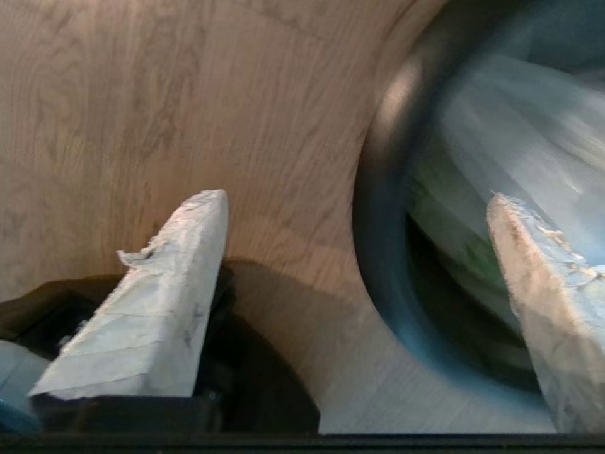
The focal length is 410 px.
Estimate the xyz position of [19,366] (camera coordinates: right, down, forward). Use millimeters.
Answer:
(-256, 126, 380)

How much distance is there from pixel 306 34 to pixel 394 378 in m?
0.481

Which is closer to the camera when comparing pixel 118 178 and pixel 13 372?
pixel 13 372

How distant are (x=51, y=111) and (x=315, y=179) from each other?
35.8 cm

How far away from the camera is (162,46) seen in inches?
18.96

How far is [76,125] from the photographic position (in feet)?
1.798

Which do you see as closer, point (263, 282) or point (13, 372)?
point (13, 372)

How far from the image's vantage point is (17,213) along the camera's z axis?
2.061 feet

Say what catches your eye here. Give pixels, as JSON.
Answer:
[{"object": "trash bag", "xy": [583, 164]}]

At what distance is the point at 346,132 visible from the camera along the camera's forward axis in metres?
0.472

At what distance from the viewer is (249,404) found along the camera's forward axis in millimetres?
446

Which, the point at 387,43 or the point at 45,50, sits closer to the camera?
the point at 387,43

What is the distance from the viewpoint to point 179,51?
1.572 feet

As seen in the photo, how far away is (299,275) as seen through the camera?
1.847ft

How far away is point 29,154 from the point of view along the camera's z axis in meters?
0.581

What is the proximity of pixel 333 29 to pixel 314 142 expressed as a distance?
123 mm

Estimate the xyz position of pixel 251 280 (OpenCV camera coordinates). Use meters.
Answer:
(-0.072, 0.076, 0.584)

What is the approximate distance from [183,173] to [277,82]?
17.4 cm
